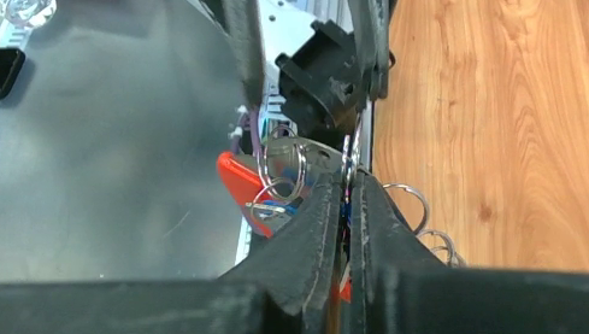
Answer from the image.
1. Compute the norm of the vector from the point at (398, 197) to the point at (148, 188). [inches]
10.7
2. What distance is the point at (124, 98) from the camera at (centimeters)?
64.6
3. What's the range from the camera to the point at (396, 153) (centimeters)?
55.0
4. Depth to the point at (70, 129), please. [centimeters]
64.0
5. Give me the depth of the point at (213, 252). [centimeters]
54.1
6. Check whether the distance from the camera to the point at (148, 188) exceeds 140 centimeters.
no
